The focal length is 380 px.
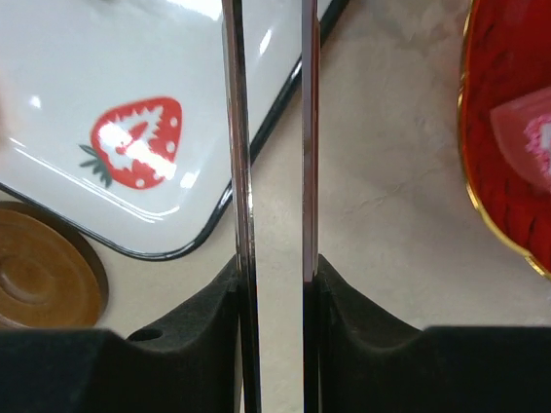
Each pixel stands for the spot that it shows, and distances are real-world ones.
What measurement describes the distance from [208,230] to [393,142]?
0.362 feet

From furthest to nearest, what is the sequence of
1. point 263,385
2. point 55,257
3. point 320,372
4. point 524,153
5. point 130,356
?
point 263,385
point 55,257
point 524,153
point 320,372
point 130,356

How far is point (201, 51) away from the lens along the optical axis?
190 millimetres

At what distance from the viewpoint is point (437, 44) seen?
181 mm

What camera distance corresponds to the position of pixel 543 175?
163mm

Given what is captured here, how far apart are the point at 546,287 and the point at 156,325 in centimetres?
24.3

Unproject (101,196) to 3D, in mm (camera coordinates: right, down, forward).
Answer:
(-102, -6, 226)

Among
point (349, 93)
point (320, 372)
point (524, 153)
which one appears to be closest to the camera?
point (320, 372)

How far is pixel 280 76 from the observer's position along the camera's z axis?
18.2 cm

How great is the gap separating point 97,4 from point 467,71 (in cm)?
17.1

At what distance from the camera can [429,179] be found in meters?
0.208

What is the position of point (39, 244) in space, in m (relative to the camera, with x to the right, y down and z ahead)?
(-0.148, 0.024, 0.240)

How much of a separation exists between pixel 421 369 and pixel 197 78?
186mm

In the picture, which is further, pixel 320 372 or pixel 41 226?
pixel 41 226

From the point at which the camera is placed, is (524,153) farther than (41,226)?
No

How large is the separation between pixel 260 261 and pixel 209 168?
6.8cm

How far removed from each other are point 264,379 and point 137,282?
0.386 ft

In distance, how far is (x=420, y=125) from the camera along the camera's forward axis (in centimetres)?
19.7

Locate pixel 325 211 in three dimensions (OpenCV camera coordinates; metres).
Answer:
(0.029, 0.003, 0.222)

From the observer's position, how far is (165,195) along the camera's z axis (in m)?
0.223

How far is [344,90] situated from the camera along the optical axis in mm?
194

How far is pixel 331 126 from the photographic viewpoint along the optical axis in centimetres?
20.2

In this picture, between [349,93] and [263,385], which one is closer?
[349,93]
